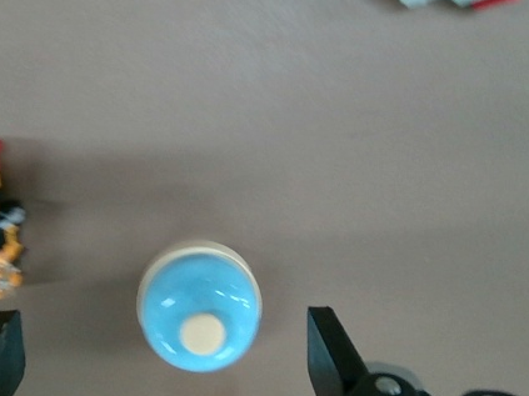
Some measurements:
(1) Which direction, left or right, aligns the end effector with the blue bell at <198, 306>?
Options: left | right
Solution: right
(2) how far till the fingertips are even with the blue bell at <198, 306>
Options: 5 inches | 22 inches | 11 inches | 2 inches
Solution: 2 inches
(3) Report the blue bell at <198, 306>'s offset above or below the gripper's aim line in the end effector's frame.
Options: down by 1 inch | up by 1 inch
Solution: down by 1 inch
